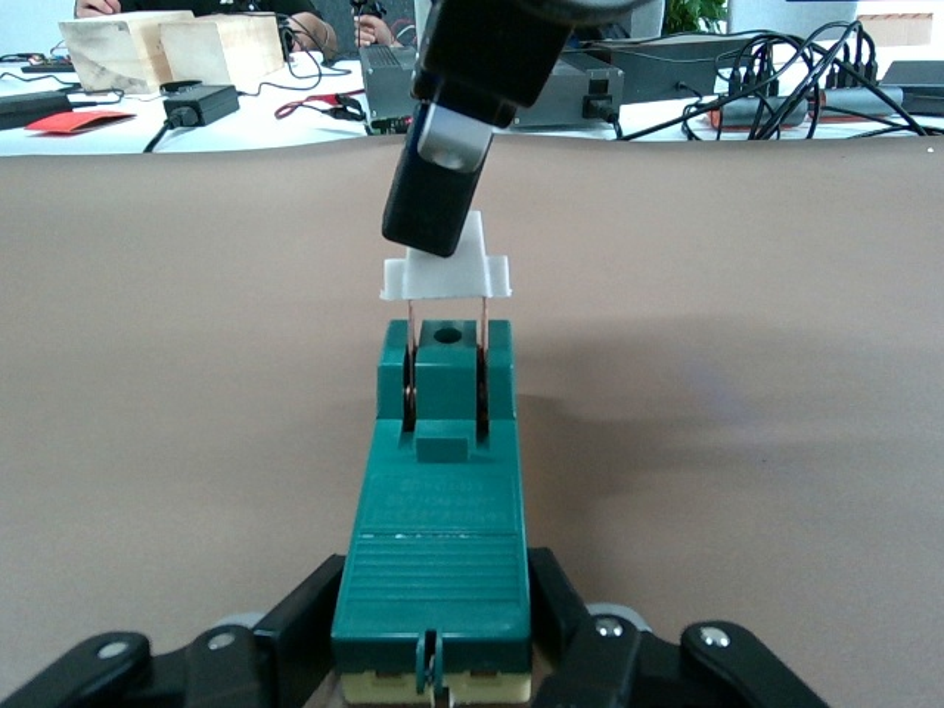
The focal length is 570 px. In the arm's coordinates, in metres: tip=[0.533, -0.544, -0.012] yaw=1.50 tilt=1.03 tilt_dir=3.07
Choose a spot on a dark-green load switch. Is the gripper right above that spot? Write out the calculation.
Dark-green load switch: pixel (431, 503)
Spot straight below the gripper: (440, 576)
Error right in the picture ≈ 0.000 m
Error up in the picture ≈ -0.001 m
Picture right, in the arm's axes = (cos(yaw), sin(yaw)) = (cos(1.50), sin(1.50)) = (0.071, 0.997)
Picture up, in the arm's axes = (-sin(yaw), cos(yaw)) = (-0.997, 0.071)
Move = error right × picture right + error up × picture up = 0.000 × (0.071, 0.997) + (-0.001) × (-0.997, 0.071) = (0.001, 0.000) m
New position = tip + move = (0.533, -0.544) + (0.001, 0.000) = (0.534, -0.544) m
Distance to move = √(0.001² + 0.000²) = 0.001 m
Lined up (within 0.02 m)? 0.001 < 0.02, so yes
